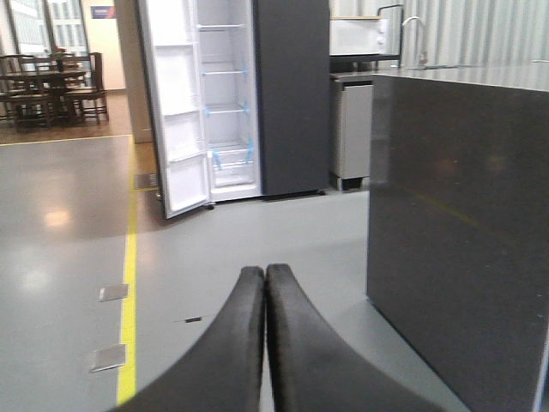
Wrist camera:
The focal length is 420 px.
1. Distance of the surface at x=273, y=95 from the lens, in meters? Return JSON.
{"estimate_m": 2.663}
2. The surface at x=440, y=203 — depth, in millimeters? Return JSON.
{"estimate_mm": 1217}
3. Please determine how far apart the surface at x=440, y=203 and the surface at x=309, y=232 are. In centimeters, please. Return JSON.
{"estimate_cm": 118.8}
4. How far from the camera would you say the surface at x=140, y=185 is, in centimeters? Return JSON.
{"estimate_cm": 332.9}
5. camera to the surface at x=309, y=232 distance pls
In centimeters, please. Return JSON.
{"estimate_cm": 236.0}
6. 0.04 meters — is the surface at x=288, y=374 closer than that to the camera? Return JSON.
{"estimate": false}
